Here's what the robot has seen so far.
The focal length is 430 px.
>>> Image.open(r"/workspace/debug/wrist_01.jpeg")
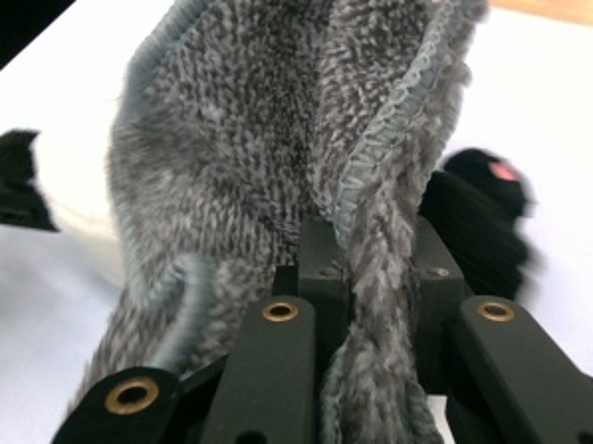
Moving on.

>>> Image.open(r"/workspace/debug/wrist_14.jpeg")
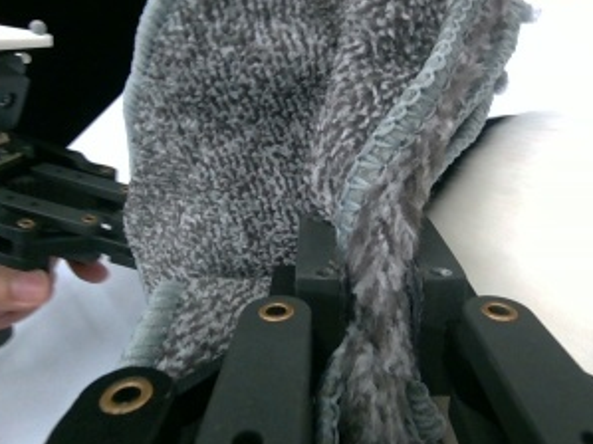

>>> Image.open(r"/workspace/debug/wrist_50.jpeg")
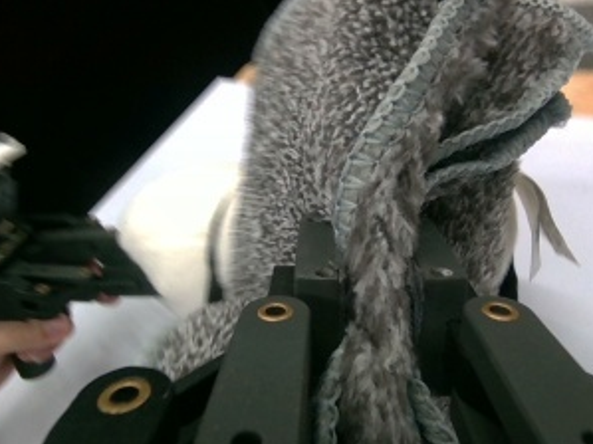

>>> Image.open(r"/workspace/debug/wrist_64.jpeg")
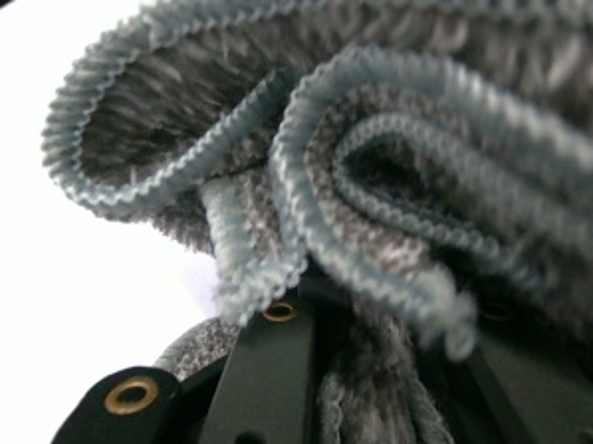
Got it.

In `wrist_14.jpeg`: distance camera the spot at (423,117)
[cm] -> about 8.3 centimeters
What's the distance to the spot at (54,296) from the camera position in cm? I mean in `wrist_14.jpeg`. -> about 36.0 centimeters
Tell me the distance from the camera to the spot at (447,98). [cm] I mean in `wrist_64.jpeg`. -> about 6.2 centimeters
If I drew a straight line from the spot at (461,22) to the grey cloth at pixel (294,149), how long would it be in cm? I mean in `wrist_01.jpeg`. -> about 5.1 centimeters
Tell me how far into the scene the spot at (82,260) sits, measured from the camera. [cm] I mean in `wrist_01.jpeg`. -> about 32.6 centimeters
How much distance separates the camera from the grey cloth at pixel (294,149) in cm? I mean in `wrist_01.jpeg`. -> about 11.7 centimeters
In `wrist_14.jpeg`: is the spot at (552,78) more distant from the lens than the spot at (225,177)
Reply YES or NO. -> YES
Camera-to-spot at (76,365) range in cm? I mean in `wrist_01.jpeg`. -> about 28.7 centimeters
